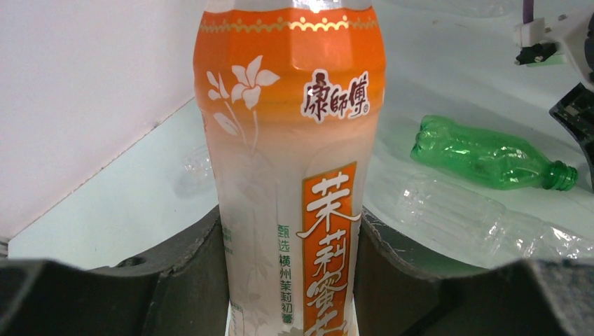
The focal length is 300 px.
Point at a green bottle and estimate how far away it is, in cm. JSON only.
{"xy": [489, 157], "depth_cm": 31.4}
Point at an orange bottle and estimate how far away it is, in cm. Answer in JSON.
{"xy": [289, 57], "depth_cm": 7.2}
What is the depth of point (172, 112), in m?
0.64
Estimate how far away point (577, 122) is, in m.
0.26
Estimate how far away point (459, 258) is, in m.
0.31
